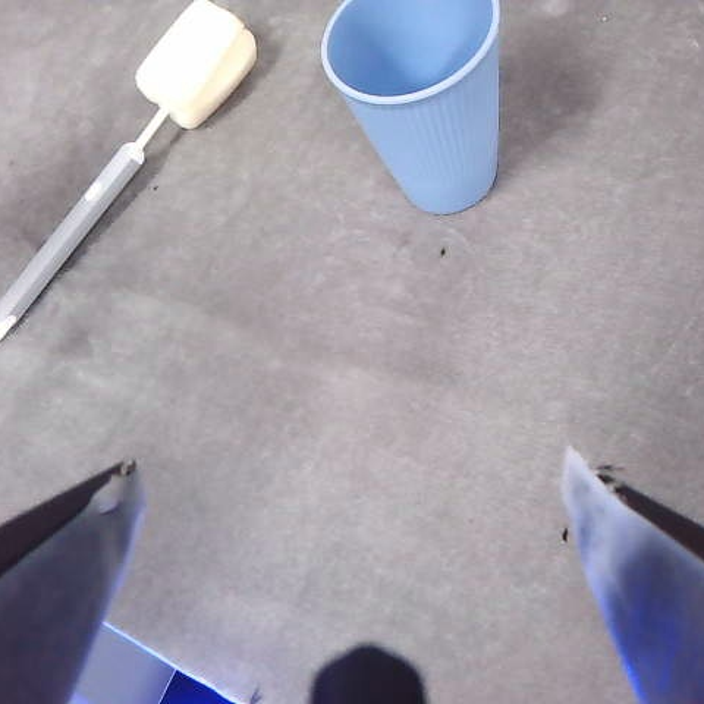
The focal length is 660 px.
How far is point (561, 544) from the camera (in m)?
0.297
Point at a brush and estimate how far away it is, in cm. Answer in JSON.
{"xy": [119, 175], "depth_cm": 46.3}
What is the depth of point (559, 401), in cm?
32.3
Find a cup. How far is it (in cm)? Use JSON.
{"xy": [417, 103], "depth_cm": 28.7}
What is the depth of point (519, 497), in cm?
31.1
